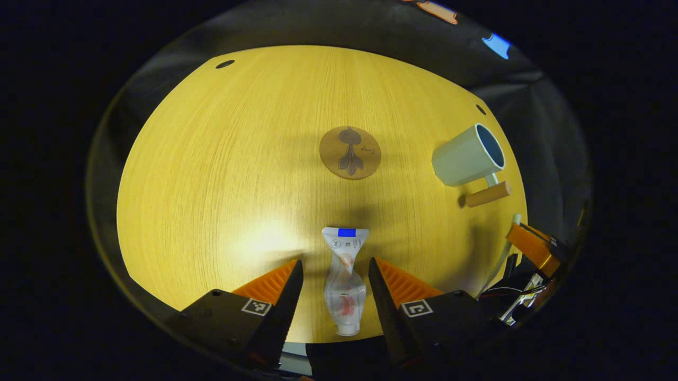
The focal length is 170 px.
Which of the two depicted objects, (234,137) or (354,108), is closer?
(234,137)

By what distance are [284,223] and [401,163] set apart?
187 mm

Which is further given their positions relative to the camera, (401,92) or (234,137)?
(401,92)

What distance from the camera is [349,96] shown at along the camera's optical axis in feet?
0.83

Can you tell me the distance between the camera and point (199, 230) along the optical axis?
155 mm

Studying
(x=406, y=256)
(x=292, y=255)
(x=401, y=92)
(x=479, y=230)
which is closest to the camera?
(x=292, y=255)

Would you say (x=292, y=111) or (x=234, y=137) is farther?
(x=292, y=111)

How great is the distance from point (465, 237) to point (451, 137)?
0.763 ft

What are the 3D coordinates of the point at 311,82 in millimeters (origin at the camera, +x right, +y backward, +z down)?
(-53, -244, -241)

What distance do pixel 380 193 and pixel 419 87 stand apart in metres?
0.37

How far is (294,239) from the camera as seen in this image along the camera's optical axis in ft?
0.60

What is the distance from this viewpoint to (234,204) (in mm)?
175

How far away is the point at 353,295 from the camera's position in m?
0.14

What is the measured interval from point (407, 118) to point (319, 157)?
196 millimetres

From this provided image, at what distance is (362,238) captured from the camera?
15.5cm

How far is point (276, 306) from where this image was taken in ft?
0.25

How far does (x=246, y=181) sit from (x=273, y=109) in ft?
0.44

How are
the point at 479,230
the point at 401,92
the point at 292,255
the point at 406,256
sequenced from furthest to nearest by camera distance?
the point at 401,92 > the point at 479,230 > the point at 406,256 > the point at 292,255

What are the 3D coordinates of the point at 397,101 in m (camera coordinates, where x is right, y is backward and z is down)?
(0.113, -0.276, -0.216)

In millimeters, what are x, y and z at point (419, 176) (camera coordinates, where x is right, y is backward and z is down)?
(121, -238, -35)

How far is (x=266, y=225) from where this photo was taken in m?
0.18

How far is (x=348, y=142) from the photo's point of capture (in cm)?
22.3

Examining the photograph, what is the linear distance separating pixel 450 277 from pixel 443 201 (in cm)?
14.8
